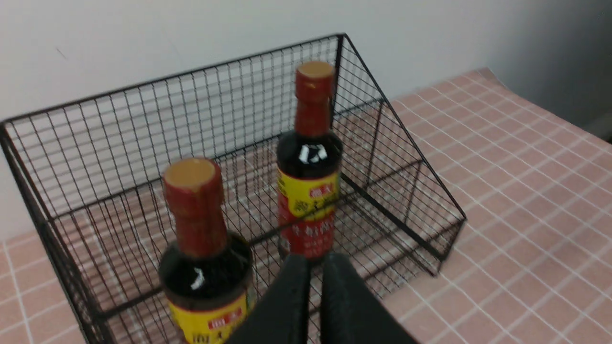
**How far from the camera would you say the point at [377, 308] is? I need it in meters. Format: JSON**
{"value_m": 0.086}

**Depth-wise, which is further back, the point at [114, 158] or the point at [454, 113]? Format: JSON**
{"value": "point at [454, 113]"}

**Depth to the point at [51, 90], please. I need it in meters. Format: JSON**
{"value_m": 0.462}

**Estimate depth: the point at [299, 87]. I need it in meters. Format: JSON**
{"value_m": 0.335}

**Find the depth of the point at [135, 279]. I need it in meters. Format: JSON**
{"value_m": 0.521}

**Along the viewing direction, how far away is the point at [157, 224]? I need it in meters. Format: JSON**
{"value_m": 0.588}

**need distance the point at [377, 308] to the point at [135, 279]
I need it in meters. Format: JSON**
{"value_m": 0.497}

